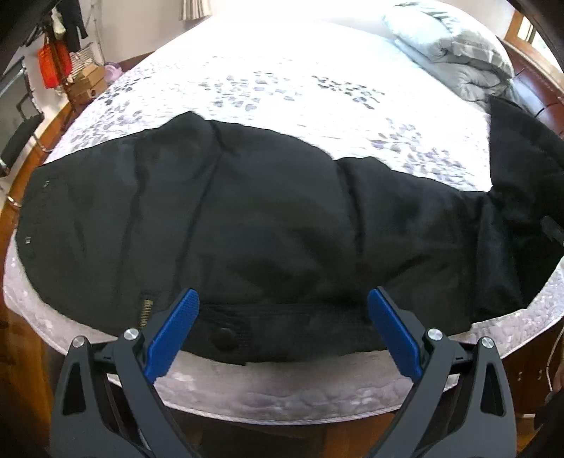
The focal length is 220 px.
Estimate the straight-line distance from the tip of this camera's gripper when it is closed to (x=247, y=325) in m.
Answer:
0.035

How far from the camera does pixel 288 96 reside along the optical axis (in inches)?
12.39

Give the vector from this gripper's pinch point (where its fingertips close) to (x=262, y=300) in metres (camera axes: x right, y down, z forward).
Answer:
(-0.013, 0.011, 0.009)

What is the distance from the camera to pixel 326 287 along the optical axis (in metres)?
0.146

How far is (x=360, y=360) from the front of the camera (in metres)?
0.154

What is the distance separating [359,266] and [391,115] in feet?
1.094

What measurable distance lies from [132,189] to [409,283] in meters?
0.259

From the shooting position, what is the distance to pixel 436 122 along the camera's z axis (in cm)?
35.5

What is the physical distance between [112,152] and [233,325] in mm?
220

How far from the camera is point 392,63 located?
554 mm

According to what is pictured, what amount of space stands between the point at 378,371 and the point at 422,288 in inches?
3.33

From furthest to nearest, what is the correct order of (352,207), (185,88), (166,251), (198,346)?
(185,88), (352,207), (166,251), (198,346)

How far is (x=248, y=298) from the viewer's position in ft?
0.455

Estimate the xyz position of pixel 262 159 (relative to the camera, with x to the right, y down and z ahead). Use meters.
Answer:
(-0.018, -0.063, 0.181)

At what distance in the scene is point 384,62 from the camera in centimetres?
54.3

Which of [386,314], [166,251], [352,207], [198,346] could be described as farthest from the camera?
[352,207]

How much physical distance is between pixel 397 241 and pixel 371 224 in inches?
1.06

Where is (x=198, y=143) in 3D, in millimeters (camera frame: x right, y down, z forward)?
(-81, -85, 185)

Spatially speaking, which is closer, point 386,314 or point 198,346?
point 386,314

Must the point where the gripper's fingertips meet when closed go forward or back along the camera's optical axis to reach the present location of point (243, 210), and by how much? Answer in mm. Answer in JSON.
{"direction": "forward", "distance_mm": 31}

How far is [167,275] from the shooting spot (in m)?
0.138

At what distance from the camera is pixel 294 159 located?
182mm

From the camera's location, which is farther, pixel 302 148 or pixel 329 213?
pixel 302 148

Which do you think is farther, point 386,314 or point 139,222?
point 139,222

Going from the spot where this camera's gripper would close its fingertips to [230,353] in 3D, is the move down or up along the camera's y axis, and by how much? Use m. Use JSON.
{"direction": "down", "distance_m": 0.046}

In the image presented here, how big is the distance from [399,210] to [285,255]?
106 millimetres

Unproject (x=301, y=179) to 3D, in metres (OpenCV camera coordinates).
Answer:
(0.015, -0.042, 0.172)
